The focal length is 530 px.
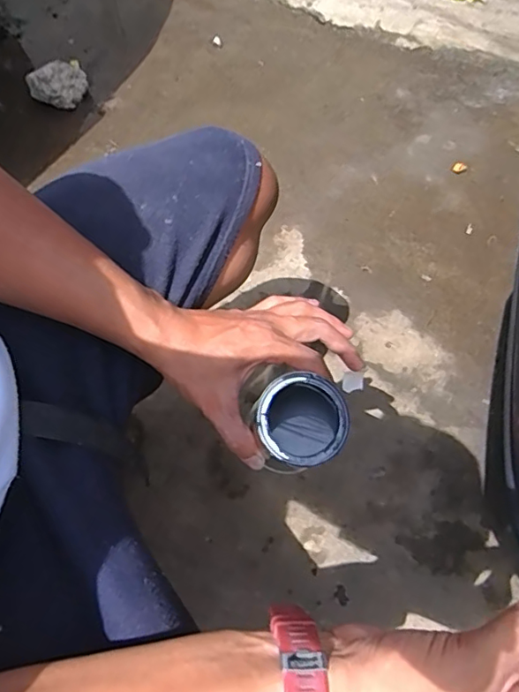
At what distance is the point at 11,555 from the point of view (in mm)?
345

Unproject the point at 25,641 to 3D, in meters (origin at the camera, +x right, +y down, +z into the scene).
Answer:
(-0.142, 0.179, 0.324)

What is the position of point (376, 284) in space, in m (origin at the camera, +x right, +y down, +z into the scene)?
(0.199, -0.104, 0.905)

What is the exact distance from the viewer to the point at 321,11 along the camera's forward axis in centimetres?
132.3

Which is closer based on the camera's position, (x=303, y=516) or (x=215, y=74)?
(x=303, y=516)

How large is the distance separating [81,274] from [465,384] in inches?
23.70

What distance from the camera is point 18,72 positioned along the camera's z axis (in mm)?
1289

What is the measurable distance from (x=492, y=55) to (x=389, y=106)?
0.897 ft

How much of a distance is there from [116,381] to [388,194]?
760 millimetres

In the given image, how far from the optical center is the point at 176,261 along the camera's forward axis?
47.0 centimetres

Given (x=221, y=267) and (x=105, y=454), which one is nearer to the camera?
(x=105, y=454)

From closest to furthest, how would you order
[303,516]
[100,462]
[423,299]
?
[100,462] < [303,516] < [423,299]

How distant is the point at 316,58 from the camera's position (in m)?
1.27

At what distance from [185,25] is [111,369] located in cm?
126.2

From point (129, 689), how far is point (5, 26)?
5.152 ft

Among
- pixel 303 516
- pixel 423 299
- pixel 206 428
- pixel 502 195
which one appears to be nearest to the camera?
pixel 303 516

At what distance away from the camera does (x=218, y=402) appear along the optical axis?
420mm

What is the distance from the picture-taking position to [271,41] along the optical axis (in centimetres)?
129.3

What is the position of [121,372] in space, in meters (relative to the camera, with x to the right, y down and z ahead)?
(-0.118, 0.022, 0.453)

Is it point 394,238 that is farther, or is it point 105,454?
point 394,238

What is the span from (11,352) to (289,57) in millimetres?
1143

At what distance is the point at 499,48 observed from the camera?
1226 mm

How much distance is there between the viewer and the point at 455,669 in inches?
9.81
